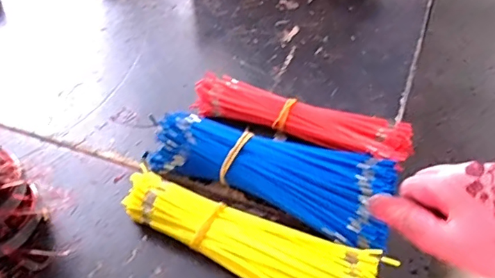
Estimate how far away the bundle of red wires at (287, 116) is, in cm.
54.9
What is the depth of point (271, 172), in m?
0.469
